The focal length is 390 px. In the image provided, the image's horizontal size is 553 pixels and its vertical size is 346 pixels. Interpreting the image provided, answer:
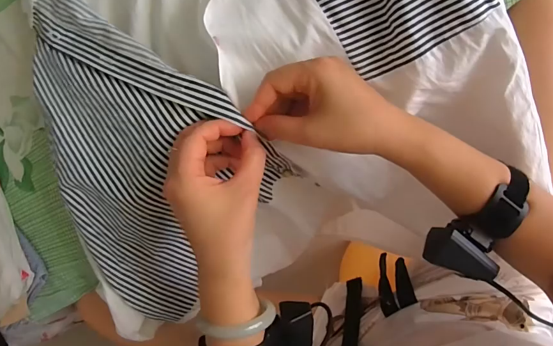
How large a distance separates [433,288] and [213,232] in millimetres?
290

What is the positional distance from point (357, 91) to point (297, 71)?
4.6 cm

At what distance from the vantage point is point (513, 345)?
31.2cm

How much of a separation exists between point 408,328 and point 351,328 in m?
0.09

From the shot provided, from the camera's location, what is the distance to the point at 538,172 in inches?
12.45

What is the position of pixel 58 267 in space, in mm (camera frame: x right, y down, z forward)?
(-270, 122, 425)

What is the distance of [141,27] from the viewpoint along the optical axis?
337mm

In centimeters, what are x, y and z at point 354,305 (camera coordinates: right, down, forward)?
(10.4, 17.9, 50.0)

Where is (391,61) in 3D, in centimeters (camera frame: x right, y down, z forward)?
(9.7, -9.3, 31.0)

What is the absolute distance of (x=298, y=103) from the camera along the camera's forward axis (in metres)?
0.34

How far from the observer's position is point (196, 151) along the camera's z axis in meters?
0.29

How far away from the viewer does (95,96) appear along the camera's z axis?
1.086 ft

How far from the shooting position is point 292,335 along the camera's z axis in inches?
13.02

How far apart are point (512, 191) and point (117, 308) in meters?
0.38

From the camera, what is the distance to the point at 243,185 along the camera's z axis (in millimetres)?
293

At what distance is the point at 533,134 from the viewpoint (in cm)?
30.4

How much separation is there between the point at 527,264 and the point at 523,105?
140 mm
